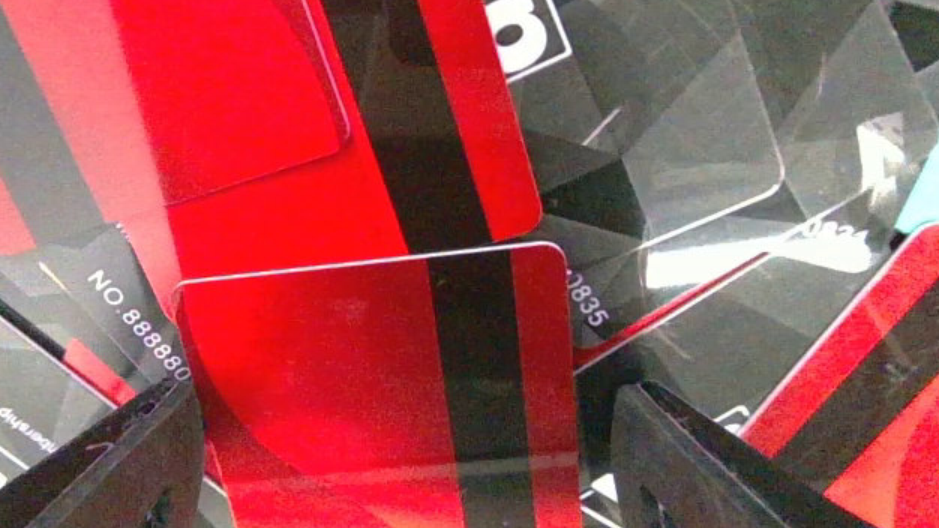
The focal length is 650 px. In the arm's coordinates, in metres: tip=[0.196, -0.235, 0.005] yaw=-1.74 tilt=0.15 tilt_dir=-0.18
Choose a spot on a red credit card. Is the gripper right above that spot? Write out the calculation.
Red credit card: at (384, 368)
Going straight down, the gripper lands at: (411, 417)
Offset right in the picture ≈ -0.003 m
Offset up in the picture ≈ 0.010 m
Picture right, in the arm's axes = (cos(yaw), sin(yaw)) = (cos(-1.74), sin(-1.74)) = (-0.168, -0.986)
Picture up, in the arm's axes = (-sin(yaw), cos(yaw)) = (0.986, -0.168)
Move = offset right × picture right + offset up × picture up = -0.003 × (-0.168, -0.986) + 0.010 × (0.986, -0.168) = (0.010, 0.001) m
New position = tip + move = (0.196, -0.235) + (0.010, 0.001) = (0.206, -0.234) m
Distance to move = √(0.010² + 0.001²) = 0.010 m
Lined up (within 0.02 m)? 0.010 < 0.02, so yes
